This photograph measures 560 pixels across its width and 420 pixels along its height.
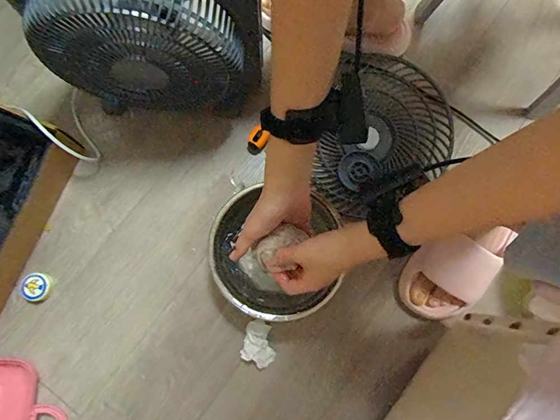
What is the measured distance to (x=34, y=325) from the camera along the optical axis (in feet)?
1.983

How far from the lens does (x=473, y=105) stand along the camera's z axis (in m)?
0.663

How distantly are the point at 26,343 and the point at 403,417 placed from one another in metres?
0.559

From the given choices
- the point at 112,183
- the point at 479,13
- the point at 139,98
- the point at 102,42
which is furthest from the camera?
the point at 479,13

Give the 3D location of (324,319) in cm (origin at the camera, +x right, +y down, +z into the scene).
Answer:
(7.1, 17.3, 61.9)

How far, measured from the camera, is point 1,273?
1.914 feet

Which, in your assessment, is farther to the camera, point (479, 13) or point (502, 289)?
point (479, 13)

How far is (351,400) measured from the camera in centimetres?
58.7

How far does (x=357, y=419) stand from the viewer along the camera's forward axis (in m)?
0.583

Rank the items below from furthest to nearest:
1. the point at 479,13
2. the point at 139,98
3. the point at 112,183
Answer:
the point at 479,13, the point at 112,183, the point at 139,98

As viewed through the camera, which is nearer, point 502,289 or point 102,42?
point 102,42

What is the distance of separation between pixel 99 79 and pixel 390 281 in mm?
515

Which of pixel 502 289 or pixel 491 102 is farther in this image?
pixel 491 102

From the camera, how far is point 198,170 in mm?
647

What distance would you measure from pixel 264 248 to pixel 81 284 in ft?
1.106

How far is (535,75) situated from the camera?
677 millimetres

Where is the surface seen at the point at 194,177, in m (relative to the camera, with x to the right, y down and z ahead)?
(-0.141, -0.053, 0.645)

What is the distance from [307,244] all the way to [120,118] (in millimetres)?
426

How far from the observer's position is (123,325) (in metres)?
0.604

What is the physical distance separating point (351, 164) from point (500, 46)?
34.4 centimetres

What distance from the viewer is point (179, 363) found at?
597 millimetres

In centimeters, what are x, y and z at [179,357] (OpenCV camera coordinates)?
(-15.5, 22.7, 59.8)

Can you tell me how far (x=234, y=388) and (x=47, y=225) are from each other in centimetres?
39.7
